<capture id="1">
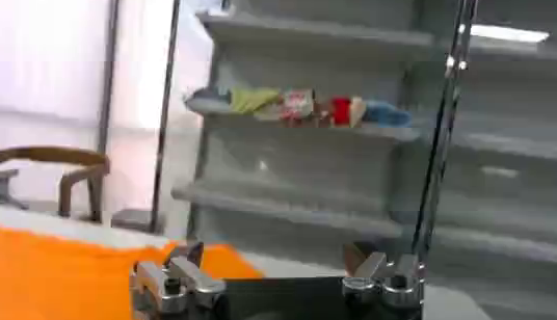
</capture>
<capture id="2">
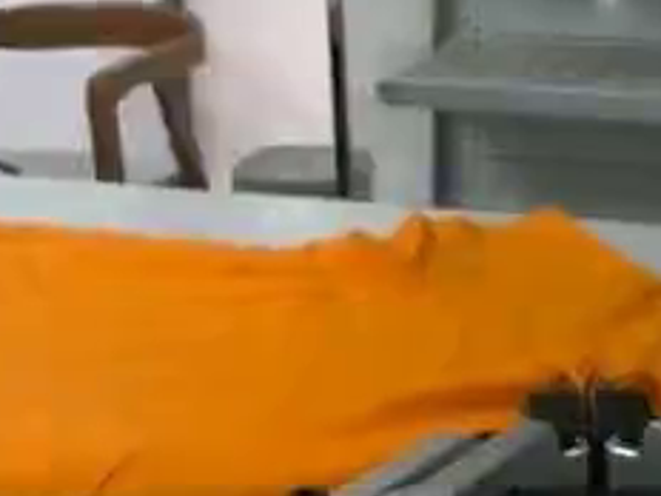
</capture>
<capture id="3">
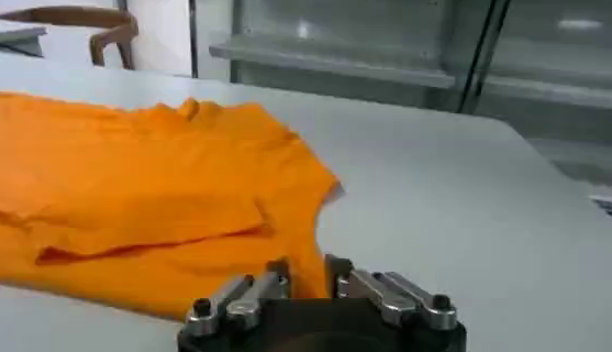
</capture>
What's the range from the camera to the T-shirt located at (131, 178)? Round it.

35 cm.

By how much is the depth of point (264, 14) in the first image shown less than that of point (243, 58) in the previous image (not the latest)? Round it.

80 cm.

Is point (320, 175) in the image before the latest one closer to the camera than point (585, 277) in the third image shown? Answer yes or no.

No.

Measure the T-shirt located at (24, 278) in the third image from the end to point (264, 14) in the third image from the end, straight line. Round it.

125 cm.

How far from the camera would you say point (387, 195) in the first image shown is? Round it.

142 cm.

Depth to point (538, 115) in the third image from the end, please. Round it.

123 cm.

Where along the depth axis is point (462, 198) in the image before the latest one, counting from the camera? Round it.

178 cm.

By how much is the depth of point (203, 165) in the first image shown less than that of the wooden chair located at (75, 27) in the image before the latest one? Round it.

58 cm.

